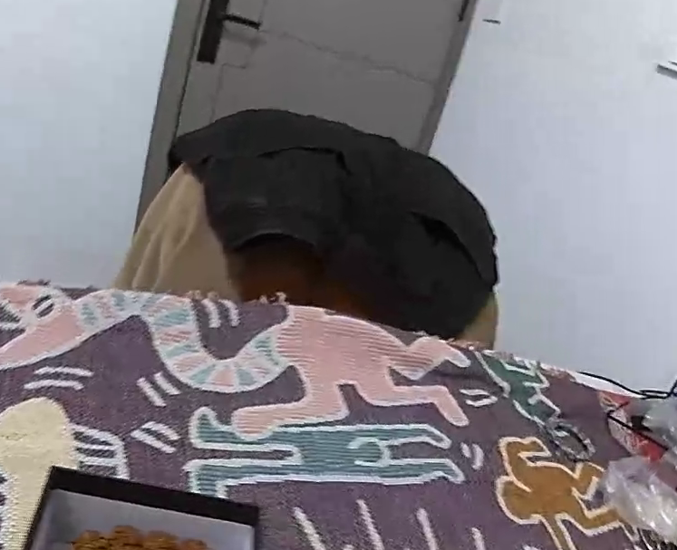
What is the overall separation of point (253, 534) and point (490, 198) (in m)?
1.46

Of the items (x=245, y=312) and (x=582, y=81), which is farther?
(x=582, y=81)

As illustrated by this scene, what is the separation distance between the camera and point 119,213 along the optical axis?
5.370 ft

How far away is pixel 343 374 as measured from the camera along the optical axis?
0.49 m

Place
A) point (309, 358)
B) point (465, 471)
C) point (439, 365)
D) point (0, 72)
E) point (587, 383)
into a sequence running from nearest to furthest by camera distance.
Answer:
point (465, 471), point (309, 358), point (439, 365), point (587, 383), point (0, 72)

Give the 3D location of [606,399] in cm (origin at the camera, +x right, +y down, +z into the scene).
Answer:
(35.9, 13.5, 66.4)

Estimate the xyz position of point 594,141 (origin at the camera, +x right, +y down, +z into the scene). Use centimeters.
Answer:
(62.5, -35.4, 123.8)

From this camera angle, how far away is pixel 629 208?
112.8 centimetres

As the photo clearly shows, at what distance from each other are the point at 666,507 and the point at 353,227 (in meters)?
0.51

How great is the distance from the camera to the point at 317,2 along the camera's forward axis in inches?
61.09

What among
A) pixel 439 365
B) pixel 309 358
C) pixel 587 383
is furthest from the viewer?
pixel 587 383

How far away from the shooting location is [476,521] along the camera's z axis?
1.241ft

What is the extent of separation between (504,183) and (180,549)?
1.46m

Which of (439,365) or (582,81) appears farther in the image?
(582,81)

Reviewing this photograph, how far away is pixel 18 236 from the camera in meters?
1.54

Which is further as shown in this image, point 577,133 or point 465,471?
point 577,133

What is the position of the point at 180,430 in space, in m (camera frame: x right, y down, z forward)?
(-0.106, 0.105, 0.356)

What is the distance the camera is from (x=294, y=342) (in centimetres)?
48.9

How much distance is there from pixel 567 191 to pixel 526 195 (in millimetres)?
150

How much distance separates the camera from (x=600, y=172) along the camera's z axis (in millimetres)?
1213

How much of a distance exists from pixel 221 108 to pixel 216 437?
140.7cm

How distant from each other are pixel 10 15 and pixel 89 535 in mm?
1544

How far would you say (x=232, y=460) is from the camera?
1.142 ft
